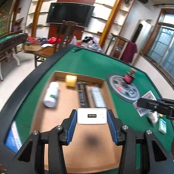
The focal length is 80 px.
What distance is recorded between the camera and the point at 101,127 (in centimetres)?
20.9

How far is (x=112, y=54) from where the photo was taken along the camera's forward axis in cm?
130.9

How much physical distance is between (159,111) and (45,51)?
4.659ft

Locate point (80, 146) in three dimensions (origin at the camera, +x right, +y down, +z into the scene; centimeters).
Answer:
(-1.7, 14.1, 15.7)

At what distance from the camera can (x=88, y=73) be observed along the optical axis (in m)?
0.41

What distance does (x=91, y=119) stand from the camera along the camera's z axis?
0.347ft

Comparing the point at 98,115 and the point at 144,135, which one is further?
the point at 98,115

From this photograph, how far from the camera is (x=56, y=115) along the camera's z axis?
202 millimetres

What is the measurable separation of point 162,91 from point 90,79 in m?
1.43

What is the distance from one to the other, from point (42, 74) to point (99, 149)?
332 mm

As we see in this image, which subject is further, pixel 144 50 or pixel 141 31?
pixel 144 50

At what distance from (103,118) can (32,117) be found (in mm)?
192

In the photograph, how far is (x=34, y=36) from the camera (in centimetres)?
184.5

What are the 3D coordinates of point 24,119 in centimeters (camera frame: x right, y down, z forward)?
(-17.4, 8.6, 16.4)

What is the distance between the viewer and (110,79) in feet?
1.37

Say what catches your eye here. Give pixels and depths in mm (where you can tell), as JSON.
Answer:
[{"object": "blue-and-white pack", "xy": [13, 136]}, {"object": "white charger block", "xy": [92, 115], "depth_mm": 108}, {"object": "small dark bottle", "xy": [129, 77], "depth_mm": 411}, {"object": "yellow tape roll", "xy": [70, 80], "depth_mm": 271}, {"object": "green felt table", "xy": [92, 62], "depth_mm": 506}, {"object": "white bottle", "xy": [51, 94], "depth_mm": 210}]

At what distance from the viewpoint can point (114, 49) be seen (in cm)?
127.5

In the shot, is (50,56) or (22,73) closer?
(50,56)
